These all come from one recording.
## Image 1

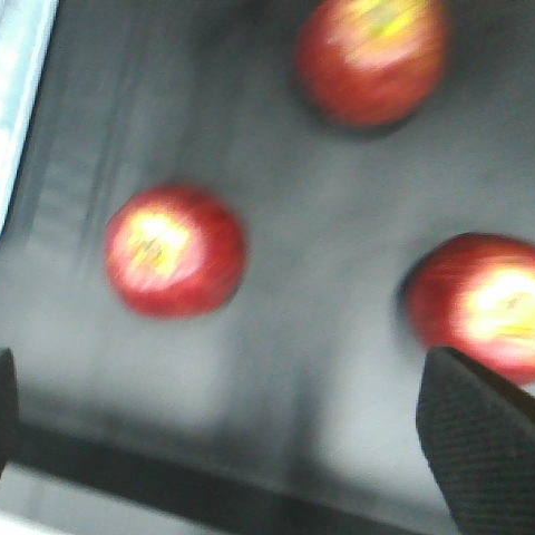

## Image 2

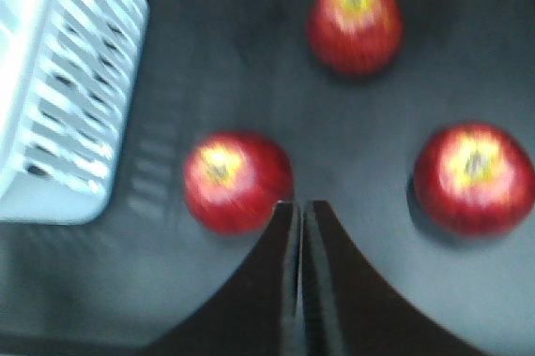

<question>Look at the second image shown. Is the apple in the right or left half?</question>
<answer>right</answer>
